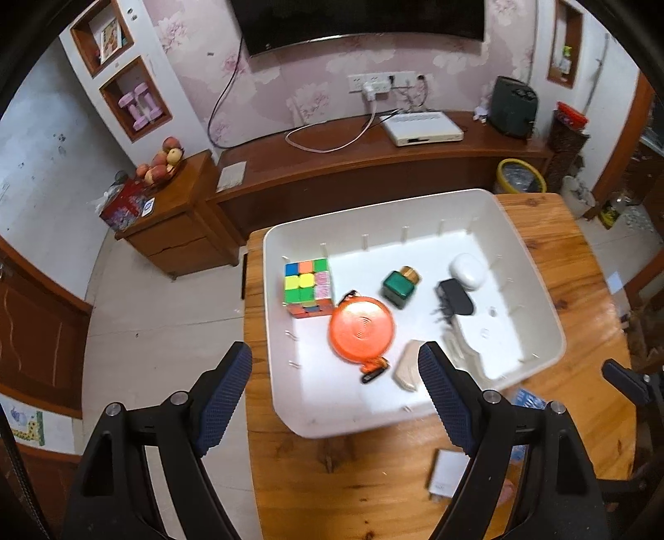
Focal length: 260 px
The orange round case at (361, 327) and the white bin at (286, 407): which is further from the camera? The orange round case.
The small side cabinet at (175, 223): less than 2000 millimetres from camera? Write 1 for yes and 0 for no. 1
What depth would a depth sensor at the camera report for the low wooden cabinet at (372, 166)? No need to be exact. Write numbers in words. Nine hundred forty millimetres.
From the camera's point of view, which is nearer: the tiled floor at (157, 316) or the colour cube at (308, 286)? The colour cube.
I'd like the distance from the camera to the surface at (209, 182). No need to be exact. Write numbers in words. Nine hundred eighty-six millimetres.
